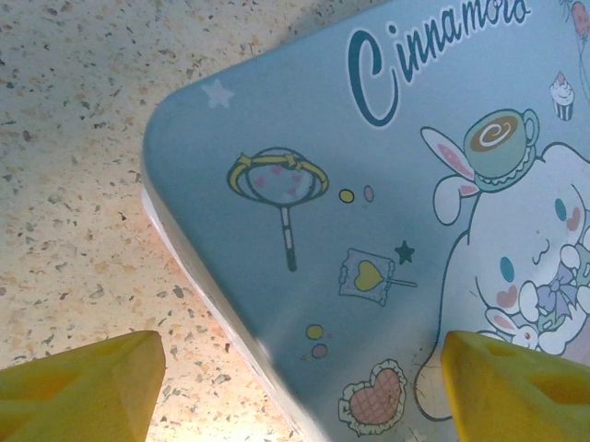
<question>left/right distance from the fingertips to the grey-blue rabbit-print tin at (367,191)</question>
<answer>right by 16 mm</answer>
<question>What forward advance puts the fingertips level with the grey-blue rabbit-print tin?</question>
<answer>16 mm</answer>
